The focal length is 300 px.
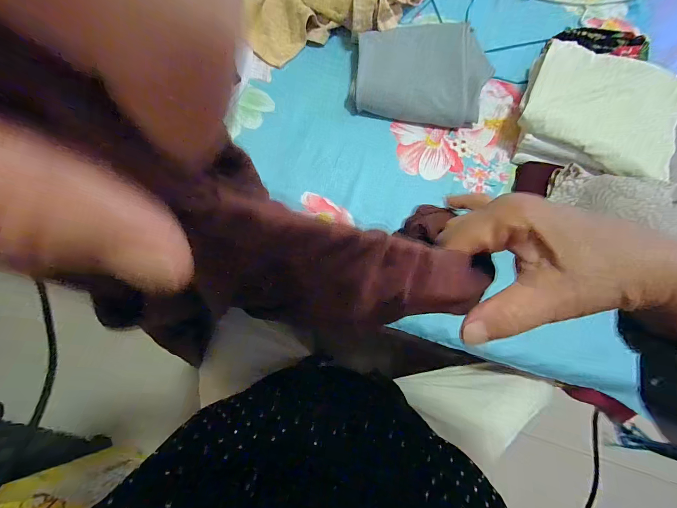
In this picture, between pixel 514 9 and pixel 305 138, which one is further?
pixel 514 9

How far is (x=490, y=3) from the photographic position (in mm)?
760

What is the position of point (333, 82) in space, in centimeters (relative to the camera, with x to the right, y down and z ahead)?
(-1.1, -36.9, 65.3)

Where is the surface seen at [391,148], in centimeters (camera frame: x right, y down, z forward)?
(10.4, -20.4, 59.1)

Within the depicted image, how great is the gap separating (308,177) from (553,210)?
456 mm

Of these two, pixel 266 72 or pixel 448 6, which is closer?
pixel 266 72

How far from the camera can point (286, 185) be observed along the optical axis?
55.2cm

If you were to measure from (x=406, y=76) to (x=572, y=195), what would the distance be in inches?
14.60

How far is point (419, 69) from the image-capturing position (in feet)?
1.978

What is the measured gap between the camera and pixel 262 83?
643 millimetres

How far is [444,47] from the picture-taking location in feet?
1.992

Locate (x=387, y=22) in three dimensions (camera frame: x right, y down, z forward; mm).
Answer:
(104, -491, 643)

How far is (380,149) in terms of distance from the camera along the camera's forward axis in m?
0.590

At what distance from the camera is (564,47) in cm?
59.6

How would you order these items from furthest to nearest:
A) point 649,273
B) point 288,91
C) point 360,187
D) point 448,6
1. point 448,6
2. point 288,91
3. point 360,187
4. point 649,273

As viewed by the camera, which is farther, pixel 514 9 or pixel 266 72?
pixel 514 9

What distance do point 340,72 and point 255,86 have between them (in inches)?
7.33

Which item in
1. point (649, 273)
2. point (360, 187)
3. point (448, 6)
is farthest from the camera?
point (448, 6)

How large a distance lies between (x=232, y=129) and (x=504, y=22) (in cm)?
72.0

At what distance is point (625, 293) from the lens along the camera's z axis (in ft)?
0.483

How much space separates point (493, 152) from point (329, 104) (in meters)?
0.344

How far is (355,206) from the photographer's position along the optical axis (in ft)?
1.787

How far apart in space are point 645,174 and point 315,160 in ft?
1.874
